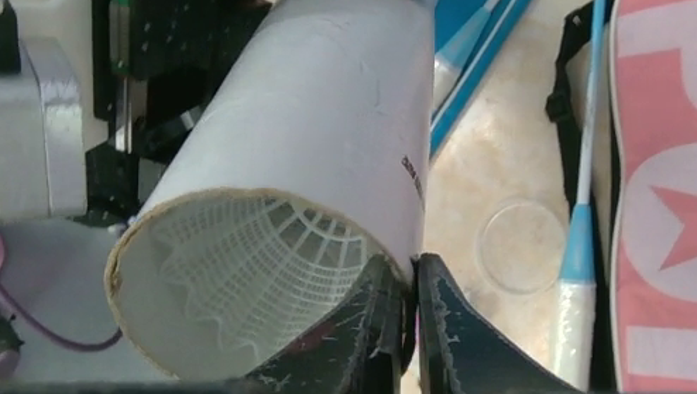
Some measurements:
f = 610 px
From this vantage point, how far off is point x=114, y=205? About 517mm from the camera.
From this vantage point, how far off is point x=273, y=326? About 164mm from the camera.
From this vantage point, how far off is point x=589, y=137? About 365mm from the camera.
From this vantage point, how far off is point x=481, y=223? About 427mm from the camera.
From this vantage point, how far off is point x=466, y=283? About 429mm from the camera.
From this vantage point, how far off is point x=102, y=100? About 215mm from the camera.
